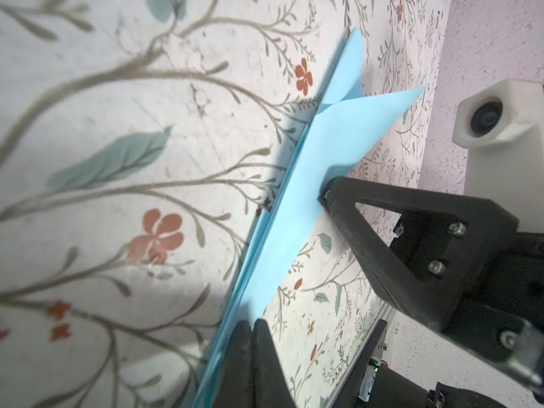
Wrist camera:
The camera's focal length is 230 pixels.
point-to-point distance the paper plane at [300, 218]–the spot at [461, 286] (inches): 3.2
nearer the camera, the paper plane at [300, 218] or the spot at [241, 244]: spot at [241, 244]
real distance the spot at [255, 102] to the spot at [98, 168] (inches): 2.1
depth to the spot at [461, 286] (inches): 4.6
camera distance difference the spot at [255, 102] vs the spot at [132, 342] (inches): 0.9
